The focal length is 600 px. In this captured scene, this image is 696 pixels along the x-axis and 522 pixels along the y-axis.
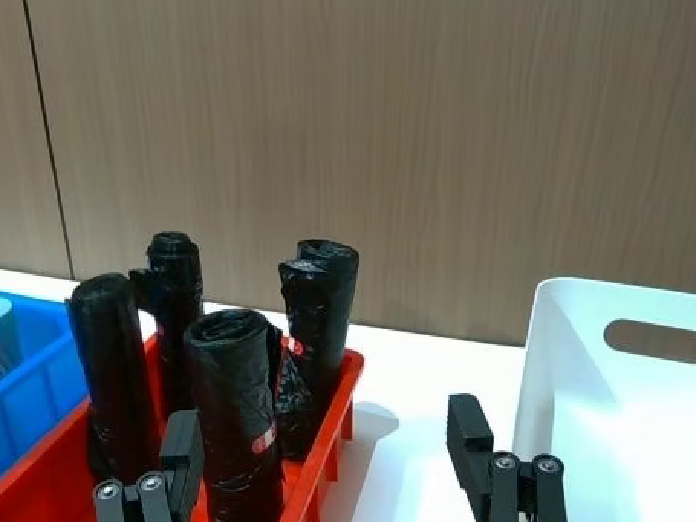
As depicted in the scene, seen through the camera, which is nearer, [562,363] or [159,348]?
[159,348]

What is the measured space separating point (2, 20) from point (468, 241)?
1.798ft

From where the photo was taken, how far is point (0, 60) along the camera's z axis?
638 mm

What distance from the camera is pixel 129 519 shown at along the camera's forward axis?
0.437 feet

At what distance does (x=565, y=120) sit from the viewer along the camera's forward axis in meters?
0.518

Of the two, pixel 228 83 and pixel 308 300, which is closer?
pixel 308 300

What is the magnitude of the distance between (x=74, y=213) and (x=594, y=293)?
56.2 cm

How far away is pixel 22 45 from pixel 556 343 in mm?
618

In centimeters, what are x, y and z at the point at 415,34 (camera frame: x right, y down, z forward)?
(5.8, -19.8, 52.1)

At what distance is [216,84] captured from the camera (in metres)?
0.588

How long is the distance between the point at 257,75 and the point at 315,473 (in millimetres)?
379

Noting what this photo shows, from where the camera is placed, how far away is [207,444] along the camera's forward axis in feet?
1.115

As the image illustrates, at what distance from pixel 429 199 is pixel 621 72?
193 millimetres

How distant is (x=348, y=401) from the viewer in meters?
0.422

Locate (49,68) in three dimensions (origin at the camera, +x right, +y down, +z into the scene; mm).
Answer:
(-326, -211, 627)

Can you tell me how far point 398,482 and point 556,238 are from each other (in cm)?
26.4

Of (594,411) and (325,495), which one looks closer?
(325,495)

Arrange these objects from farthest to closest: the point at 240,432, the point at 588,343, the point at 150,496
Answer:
1. the point at 588,343
2. the point at 240,432
3. the point at 150,496

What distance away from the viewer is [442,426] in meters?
0.508

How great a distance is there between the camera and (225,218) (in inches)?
25.35

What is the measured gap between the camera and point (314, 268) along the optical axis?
0.412m

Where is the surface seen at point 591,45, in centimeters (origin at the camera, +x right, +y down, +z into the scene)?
(19.5, -17.4, 48.8)

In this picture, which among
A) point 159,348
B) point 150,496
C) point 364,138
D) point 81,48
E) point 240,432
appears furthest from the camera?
point 81,48
